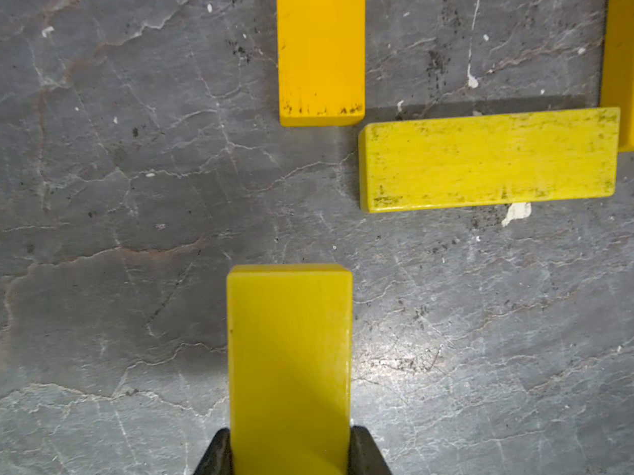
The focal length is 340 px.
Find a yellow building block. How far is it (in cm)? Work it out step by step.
Position in the image: (437, 163)
Endpoints: (360, 168), (616, 151)
Span in pixels = sqrt((616 - 360)^2 + (168 - 151)^2) = 257 px
True span ≈ 9.1 cm
Distance = focal length * true span / span in pixels = 340 * 9.1 / 257 = 12.0 cm
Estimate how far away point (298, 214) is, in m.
0.134
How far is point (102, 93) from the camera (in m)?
0.127
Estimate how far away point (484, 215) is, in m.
0.136
